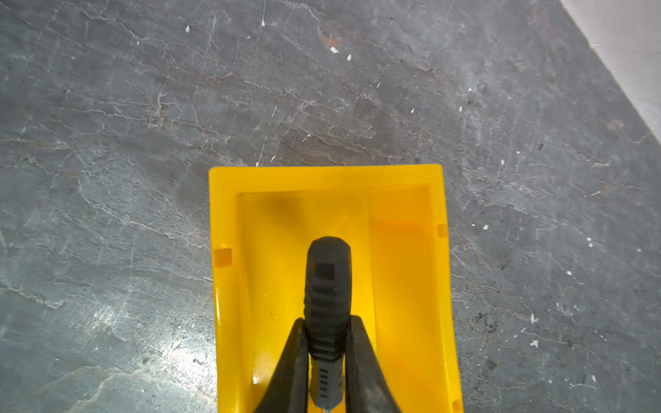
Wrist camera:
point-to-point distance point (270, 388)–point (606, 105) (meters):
0.50
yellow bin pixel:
(406, 276)
